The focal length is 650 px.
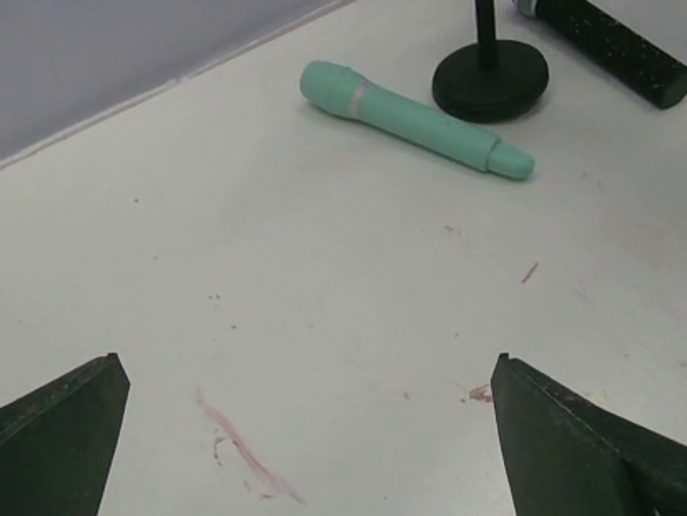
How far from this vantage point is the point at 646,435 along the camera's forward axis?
9.7 centimetres

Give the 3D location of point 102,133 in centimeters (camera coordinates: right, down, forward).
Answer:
(-24.1, -12.4, 65.3)

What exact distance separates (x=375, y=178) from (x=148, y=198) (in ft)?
0.667

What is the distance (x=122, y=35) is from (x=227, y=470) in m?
0.461

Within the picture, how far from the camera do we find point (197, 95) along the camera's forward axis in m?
0.686

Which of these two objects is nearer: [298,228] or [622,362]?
[622,362]

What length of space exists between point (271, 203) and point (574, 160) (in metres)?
0.268

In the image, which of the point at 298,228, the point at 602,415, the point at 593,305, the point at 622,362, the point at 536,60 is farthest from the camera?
the point at 536,60

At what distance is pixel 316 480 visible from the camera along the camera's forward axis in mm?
401

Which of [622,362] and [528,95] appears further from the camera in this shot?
[528,95]

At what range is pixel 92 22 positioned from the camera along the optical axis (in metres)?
0.633

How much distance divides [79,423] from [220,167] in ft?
1.645

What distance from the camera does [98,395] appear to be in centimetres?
13.3

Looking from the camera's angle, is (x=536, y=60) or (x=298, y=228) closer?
(x=298, y=228)

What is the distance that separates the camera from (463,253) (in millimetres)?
516

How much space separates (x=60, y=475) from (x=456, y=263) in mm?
421

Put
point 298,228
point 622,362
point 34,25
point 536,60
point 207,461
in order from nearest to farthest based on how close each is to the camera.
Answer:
1. point 207,461
2. point 622,362
3. point 298,228
4. point 34,25
5. point 536,60

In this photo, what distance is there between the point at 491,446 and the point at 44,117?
0.531 m

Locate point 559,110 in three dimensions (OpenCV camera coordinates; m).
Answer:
(0.205, -0.139, 0.627)

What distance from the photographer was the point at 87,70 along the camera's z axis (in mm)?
657

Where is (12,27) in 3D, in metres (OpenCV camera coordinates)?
(-0.298, -0.207, 0.589)

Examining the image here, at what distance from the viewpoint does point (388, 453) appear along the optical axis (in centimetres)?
41.0

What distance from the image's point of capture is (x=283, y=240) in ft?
1.770
